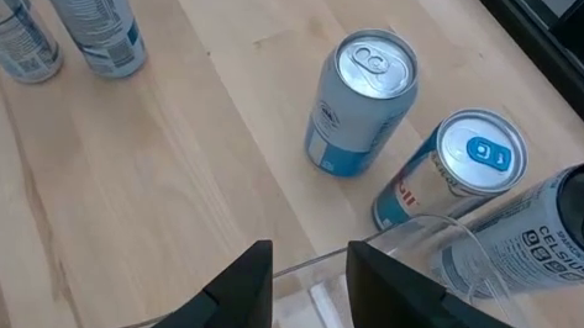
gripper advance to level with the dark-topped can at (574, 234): 7 centimetres
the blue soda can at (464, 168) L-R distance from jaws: 9 centimetres right
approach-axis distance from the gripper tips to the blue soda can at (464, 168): 11 centimetres
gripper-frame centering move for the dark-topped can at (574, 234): 13 centimetres right, then 3 centimetres down
